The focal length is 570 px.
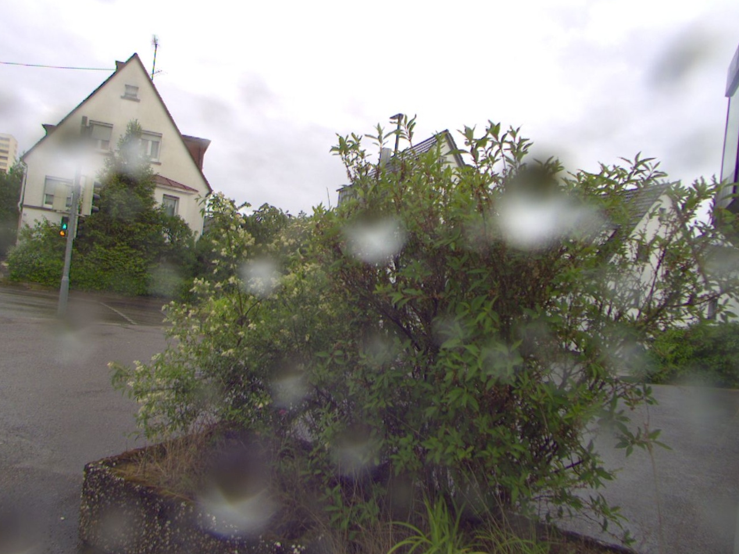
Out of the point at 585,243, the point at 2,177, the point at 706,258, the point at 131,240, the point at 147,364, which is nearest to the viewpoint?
the point at 585,243

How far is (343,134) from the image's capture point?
246 cm

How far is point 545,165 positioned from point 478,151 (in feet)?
1.70

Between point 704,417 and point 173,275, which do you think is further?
point 173,275

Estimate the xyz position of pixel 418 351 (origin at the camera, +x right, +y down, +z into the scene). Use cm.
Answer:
(21, 31, 252)

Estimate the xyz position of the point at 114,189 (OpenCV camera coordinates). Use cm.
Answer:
(-1084, -358, 2344)

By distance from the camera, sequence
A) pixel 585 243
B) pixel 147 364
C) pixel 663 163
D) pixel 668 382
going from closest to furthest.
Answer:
pixel 585 243, pixel 668 382, pixel 663 163, pixel 147 364

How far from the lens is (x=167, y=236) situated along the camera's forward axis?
26752 millimetres

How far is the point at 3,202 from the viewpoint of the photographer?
29.1m

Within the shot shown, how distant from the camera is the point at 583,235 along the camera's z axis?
6.50 ft

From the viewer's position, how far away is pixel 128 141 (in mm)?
24684

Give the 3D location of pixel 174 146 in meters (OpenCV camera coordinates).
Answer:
(-9.49, -6.09, 27.20)

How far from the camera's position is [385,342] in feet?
9.09

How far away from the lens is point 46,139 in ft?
81.8

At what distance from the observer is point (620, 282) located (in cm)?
247

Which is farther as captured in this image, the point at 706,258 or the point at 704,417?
the point at 704,417

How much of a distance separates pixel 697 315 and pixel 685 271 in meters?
0.39

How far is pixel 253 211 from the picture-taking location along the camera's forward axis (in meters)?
38.5

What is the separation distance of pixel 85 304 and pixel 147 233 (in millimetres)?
5682

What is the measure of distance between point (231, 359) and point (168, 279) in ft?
55.3

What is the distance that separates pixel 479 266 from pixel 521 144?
484mm

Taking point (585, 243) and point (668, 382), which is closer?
point (585, 243)

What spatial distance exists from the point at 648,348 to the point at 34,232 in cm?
2523
